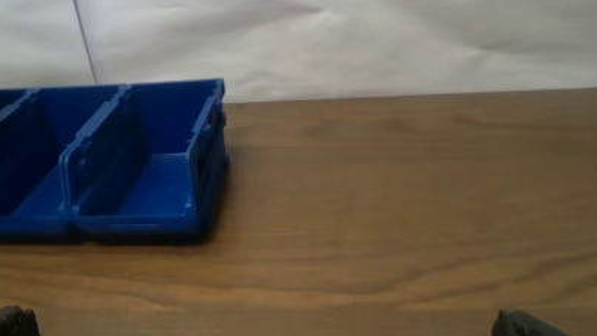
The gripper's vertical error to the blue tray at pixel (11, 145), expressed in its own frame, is 123 mm down.
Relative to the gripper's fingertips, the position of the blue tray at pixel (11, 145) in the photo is higher.
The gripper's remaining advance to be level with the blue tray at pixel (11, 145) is 321 mm.
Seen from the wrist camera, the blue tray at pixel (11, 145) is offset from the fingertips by 242 mm left.
